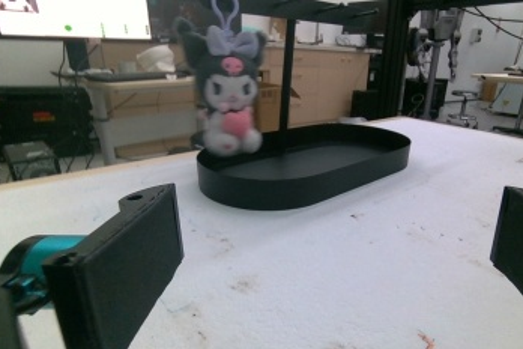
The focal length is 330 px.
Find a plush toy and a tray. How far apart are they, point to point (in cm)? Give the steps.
Plush toy: at (224, 56), depth ≈ 32.5 cm
Tray: at (316, 161), depth ≈ 43.0 cm
Difference across the image ≈ 13.8 cm
Depth difference = 43.0 − 32.5 = 10.5 cm
Total distance = √(difference across the image² + depth difference²) = √(13.8² + 10.5²) = 17.3 cm
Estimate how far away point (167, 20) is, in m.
1.647
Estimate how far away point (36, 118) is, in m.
2.114
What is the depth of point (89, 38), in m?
1.391
